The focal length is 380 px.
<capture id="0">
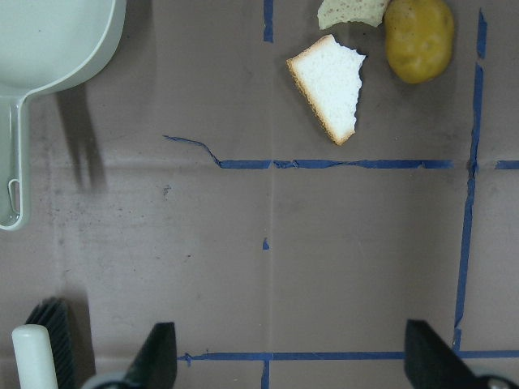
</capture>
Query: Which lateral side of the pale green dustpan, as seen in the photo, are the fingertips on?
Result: Right.
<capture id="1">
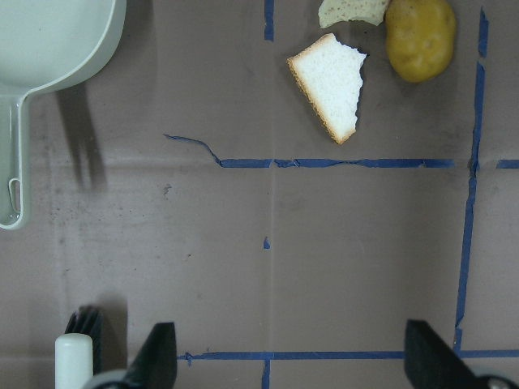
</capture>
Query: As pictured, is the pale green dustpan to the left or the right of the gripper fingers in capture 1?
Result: Left.
